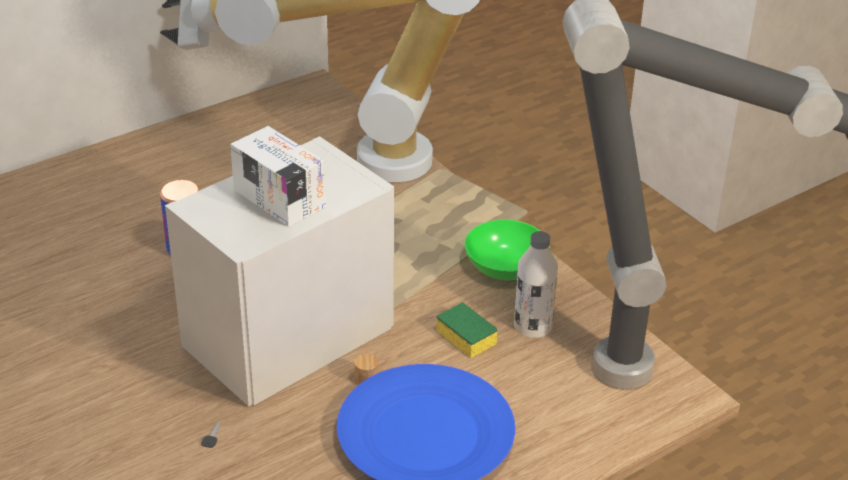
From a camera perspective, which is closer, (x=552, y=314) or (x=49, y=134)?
(x=552, y=314)

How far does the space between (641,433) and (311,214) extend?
579 millimetres

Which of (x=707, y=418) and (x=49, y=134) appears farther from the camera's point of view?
(x=49, y=134)

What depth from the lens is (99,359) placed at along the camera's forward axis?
2154mm

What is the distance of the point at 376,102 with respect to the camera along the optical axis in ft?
8.072

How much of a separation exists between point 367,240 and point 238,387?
29.1 cm

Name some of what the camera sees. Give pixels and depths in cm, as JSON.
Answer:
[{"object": "bowl", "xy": [499, 247], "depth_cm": 238.3}, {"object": "cylinder", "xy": [365, 367], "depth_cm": 209.8}]

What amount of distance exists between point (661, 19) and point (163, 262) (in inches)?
75.32

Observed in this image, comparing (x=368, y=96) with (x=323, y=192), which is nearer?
(x=323, y=192)

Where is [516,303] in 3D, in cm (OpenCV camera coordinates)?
(14.6, 10.0, 220.0)

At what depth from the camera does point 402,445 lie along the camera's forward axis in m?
2.013

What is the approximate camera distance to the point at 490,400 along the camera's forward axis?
207.3 centimetres

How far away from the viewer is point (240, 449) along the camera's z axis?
6.585 feet

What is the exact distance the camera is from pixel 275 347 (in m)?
2.046

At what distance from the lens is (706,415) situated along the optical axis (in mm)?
2079

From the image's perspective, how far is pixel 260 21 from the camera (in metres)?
2.358

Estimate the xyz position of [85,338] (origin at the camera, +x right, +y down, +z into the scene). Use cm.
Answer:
(-53.2, 15.5, 219.2)

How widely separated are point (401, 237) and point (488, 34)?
2.506 m
